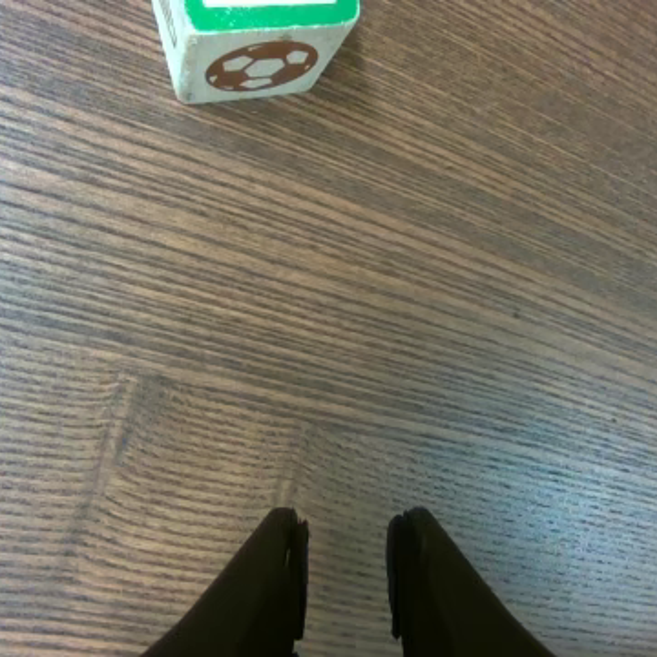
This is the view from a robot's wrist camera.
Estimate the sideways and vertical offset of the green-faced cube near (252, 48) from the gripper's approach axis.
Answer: Left: 17 millimeters, up: 71 millimeters.
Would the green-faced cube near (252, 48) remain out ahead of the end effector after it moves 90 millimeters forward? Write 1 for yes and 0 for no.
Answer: 0
